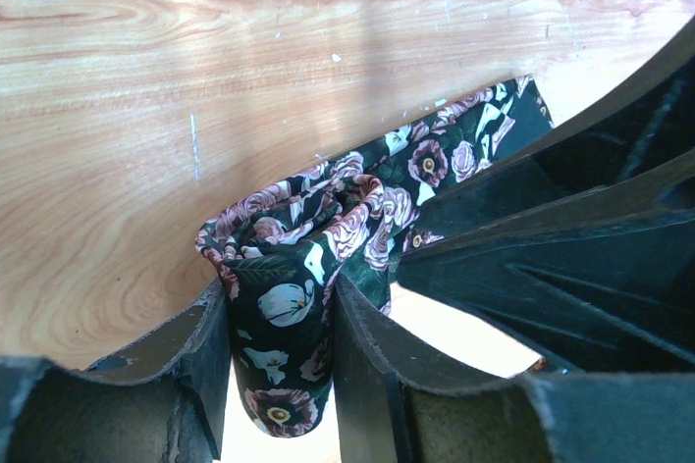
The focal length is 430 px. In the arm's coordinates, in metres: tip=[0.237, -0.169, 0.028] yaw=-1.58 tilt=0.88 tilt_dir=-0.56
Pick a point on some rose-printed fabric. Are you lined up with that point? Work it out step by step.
Rose-printed fabric: at (298, 244)
Going straight down, the gripper lands at: (251, 266)
Offset right in the image: about -0.012 m (measured in the arm's xy plane; from this camera angle, the point appears right of the landing spot)
Offset up in the image: about 0.020 m
Image right, in the arm's axes = (cos(yaw), sin(yaw)) = (cos(-1.58), sin(-1.58)) = (-0.009, -1.000)
Image up, in the arm's axes = (-sin(yaw), cos(yaw)) = (1.000, -0.009)
Move = offset right * image right + offset up * image up = -0.012 * (-0.009, -1.000) + 0.020 * (1.000, -0.009) = (0.020, 0.012) m
Target = tip + move = (0.237, -0.169) + (0.020, 0.012) = (0.257, -0.157) m
Length of the move = sqrt(0.020^2 + 0.012^2) = 0.023 m
Lined up (within 0.02 m)? 0.023 >= 0.02, so no
